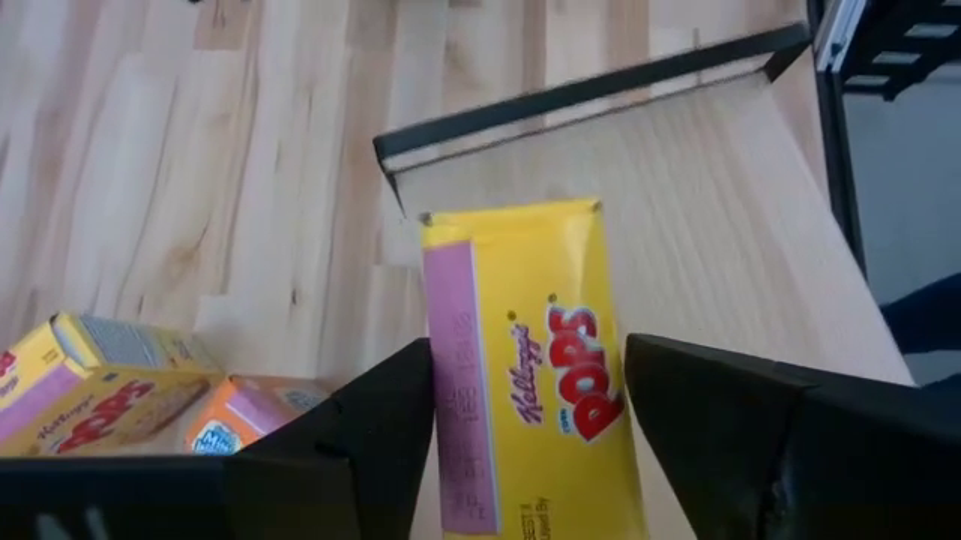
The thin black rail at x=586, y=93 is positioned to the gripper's right.
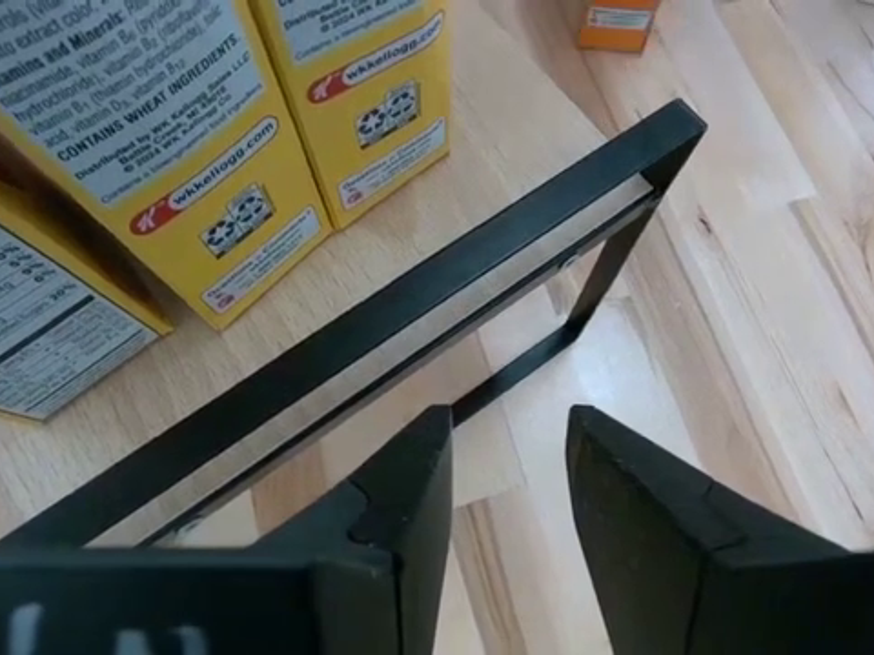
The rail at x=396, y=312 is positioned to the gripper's left.
